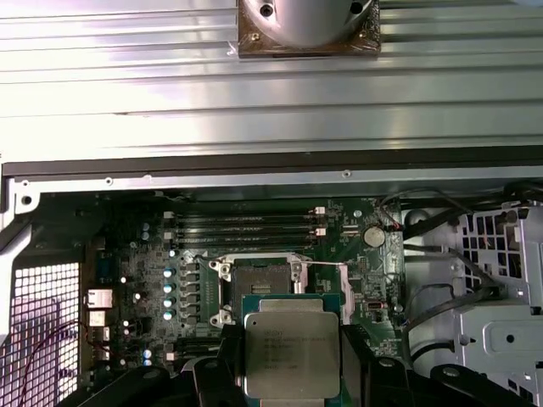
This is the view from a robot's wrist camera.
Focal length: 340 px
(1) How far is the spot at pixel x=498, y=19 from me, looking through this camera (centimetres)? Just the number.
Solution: 36.0
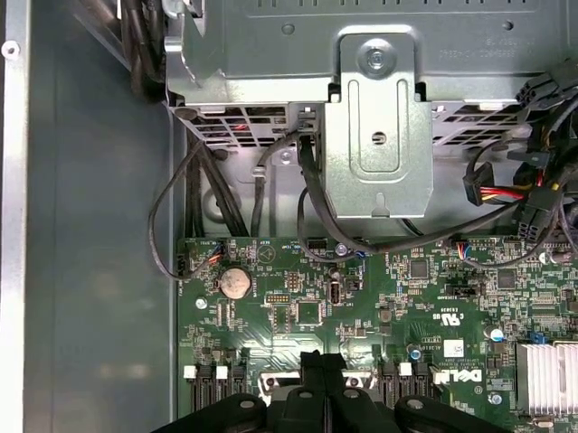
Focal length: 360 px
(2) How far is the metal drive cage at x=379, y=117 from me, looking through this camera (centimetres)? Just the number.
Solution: 16.1
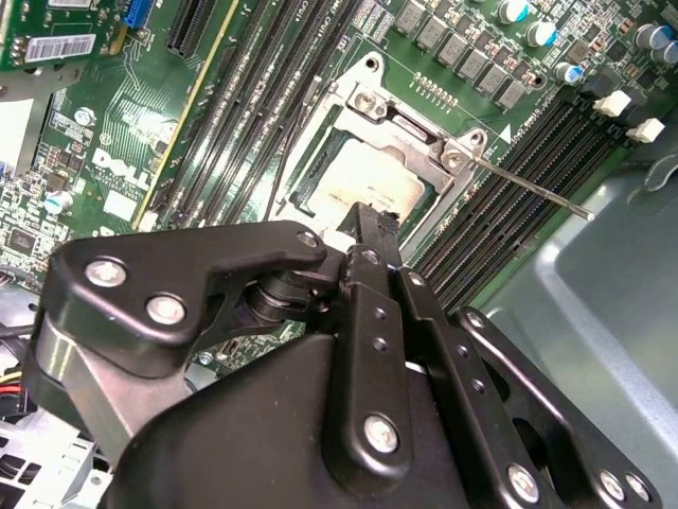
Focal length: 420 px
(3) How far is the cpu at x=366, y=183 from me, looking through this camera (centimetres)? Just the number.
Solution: 18.5
